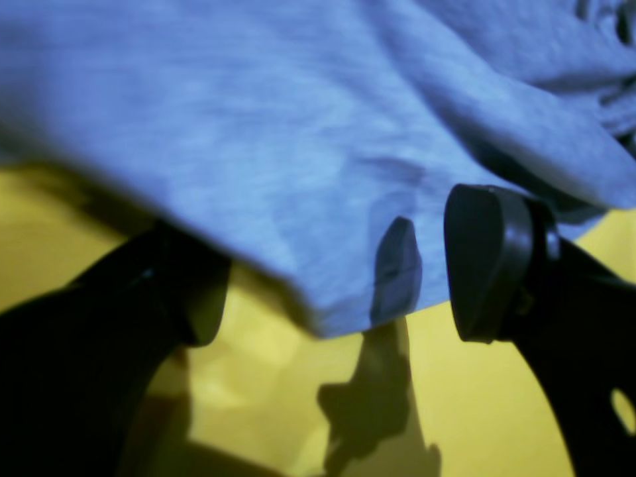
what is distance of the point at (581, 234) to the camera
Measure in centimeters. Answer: 20.7
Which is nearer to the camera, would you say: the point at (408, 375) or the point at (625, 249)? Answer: point at (408, 375)
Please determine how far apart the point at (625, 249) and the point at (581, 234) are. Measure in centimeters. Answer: 6.2
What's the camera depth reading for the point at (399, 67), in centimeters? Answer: 13.9
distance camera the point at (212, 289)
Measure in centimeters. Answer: 9.0
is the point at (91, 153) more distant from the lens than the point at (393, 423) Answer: no
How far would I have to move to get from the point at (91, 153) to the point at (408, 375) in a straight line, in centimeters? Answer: 11.9
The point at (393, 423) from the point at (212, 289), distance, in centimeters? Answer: 8.0
